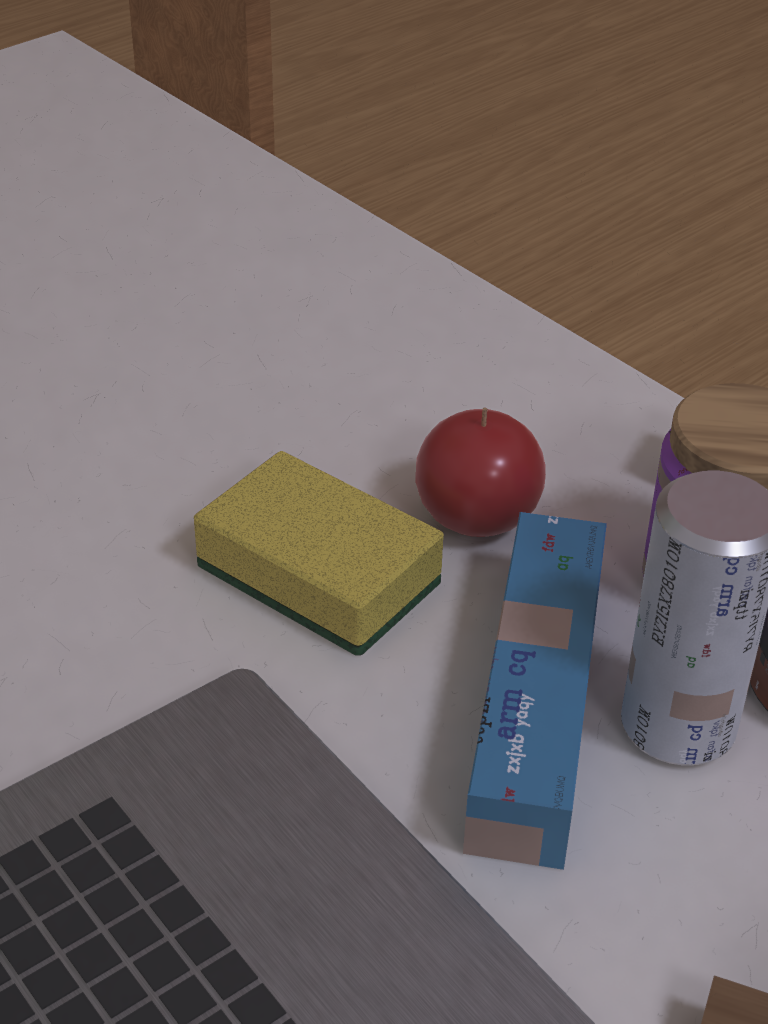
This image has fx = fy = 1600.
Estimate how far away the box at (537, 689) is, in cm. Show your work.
Real span ≈ 4.2 cm
Opposite edges: (488, 682), (585, 696)
Span in pixels = sqrt((585 - 488)^2 + (696 - 682)^2) = 98 px
Distance from the camera = focal length * real span / span in pixels = 1600 * 4.2 / 98 = 68.6 cm
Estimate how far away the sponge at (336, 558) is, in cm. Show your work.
Real span ≈ 11.2 cm
Opposite edges: (222, 494), (416, 603)
Span in pixels = sqrt((416 - 222)^2 + (603 - 494)^2) = 223 px
Distance from the camera = focal length * real span / span in pixels = 1600 * 11.2 / 223 = 80.4 cm
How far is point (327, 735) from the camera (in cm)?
72.8
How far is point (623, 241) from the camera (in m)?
2.555
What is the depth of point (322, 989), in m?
0.614
